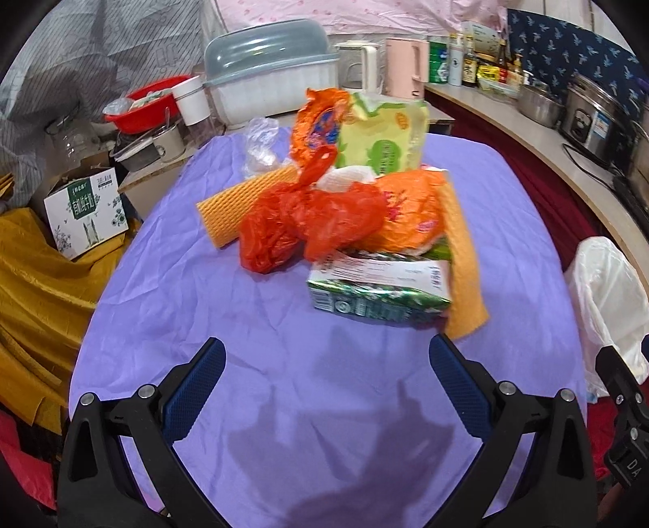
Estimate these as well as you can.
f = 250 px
1. Which sits further from the lens, the surface at (407, 223) or the surface at (351, 470)?
The surface at (407, 223).
2. Which sits further from the lens, the surface at (254, 435) or the surface at (303, 310)?
The surface at (303, 310).
3. distance the surface at (351, 470) and the surface at (292, 409)
3 inches.
4. Compute the depth of the surface at (330, 421) in camera coordinates.
7 inches.
5. What's the z-distance of the surface at (292, 409) from the camera?
7 inches.
6. Give the 3D distance separating the surface at (407, 223) and the surface at (303, 310).
5 inches.
7. For this image, determine the depth of the surface at (331, 197).
8 inches.
